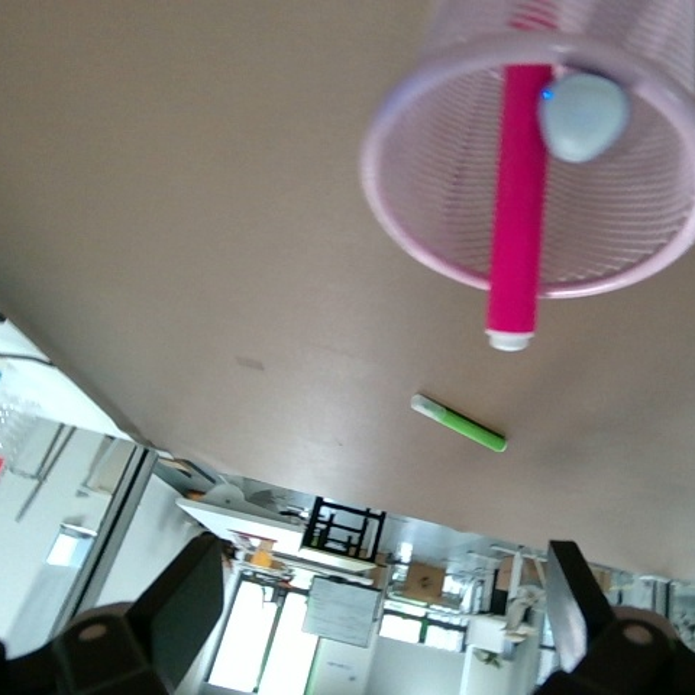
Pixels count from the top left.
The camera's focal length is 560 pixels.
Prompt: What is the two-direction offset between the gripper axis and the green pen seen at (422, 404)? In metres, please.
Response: right 0.009 m, down 0.039 m

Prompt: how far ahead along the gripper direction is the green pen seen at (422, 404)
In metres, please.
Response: 0.388 m

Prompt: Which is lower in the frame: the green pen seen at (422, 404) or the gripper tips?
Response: the gripper tips

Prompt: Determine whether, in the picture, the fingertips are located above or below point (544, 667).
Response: above

